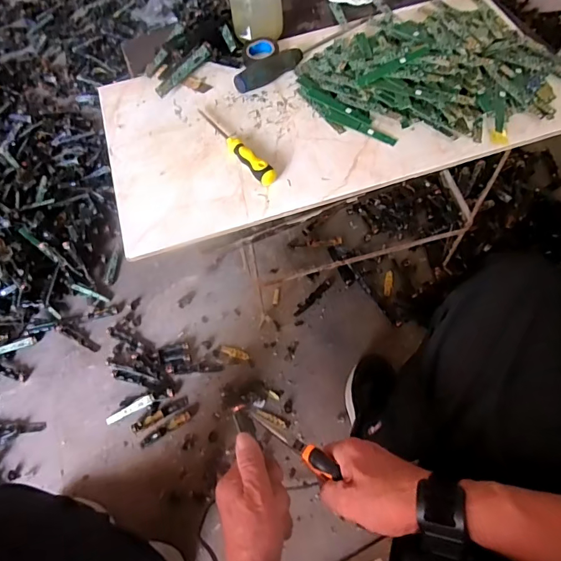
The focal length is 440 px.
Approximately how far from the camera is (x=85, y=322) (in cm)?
90.6

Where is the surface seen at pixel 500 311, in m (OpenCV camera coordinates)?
(0.214, 0.030, 0.434)

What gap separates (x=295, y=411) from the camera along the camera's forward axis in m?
0.818

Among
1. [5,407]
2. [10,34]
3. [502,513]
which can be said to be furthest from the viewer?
[10,34]

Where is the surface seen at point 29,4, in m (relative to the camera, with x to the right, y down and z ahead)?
(-0.781, -0.859, 1.330)

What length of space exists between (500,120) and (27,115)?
1148mm

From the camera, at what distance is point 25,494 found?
0.386m

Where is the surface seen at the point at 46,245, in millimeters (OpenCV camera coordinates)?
(-483, -72, 907)

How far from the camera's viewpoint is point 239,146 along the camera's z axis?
521mm

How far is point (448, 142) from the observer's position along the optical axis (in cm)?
52.7

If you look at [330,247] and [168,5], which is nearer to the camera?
[330,247]

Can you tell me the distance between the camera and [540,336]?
0.419 m

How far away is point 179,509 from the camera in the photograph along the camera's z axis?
76.0 centimetres

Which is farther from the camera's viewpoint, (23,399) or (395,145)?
(23,399)

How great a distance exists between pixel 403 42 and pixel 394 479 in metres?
0.516

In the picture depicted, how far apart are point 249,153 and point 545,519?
429mm

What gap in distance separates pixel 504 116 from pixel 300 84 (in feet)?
0.838

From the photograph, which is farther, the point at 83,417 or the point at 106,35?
the point at 106,35

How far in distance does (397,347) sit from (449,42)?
53.2 centimetres

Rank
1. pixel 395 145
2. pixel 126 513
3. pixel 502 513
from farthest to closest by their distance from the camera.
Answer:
pixel 126 513 > pixel 395 145 > pixel 502 513

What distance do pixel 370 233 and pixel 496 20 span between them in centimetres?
46.0

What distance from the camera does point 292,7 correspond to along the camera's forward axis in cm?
66.7

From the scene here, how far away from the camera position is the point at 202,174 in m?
0.522
